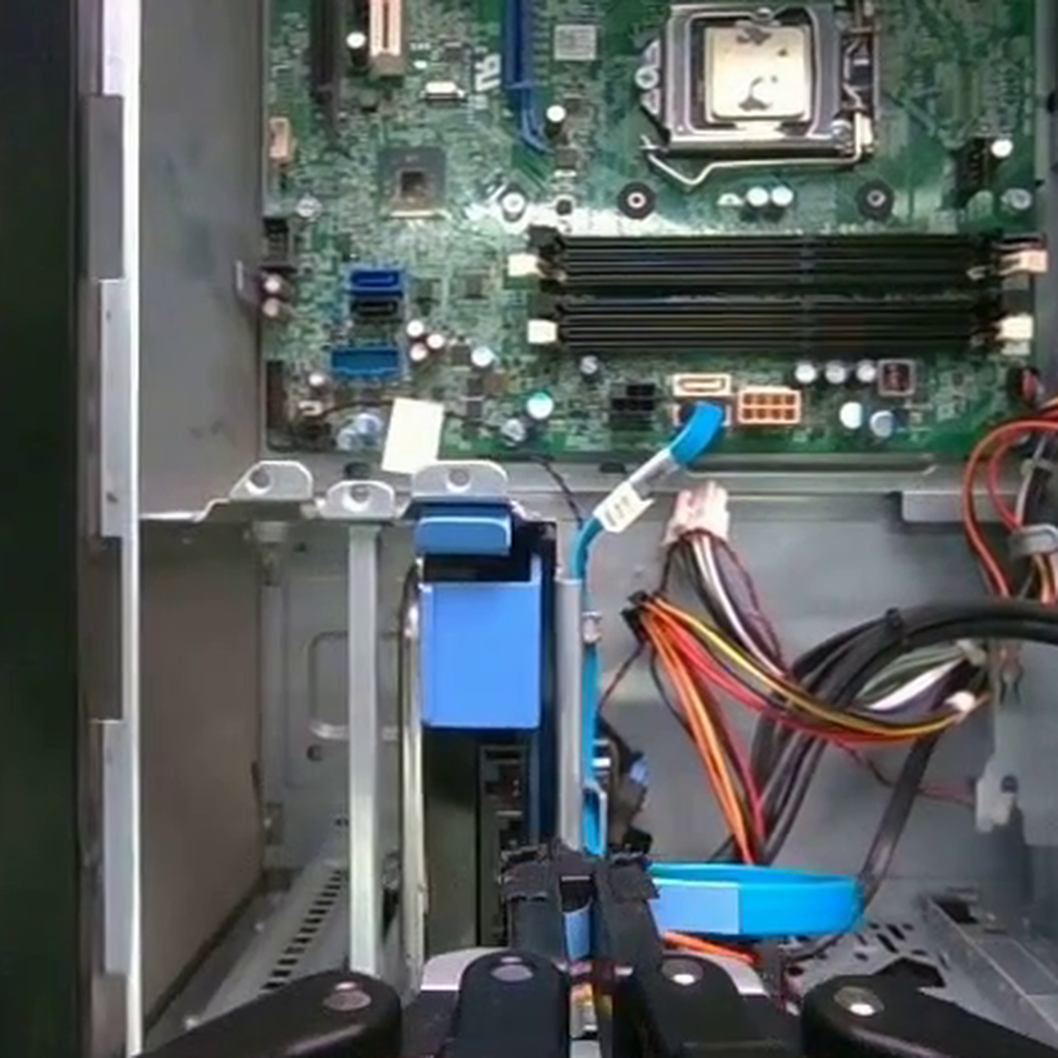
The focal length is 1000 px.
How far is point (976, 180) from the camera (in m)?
0.311
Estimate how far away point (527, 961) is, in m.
0.118
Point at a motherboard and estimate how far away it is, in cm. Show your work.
Location: (615, 170)
Edges: (268, 183), (1034, 183)
Size in the image = 1034 - 268 = 766 px
Actual size ≈ 24.8 cm
Depth = focal length × actual size / size in the image = 1000 × 24.8 / 766 = 32.4 cm
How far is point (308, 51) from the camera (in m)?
0.326
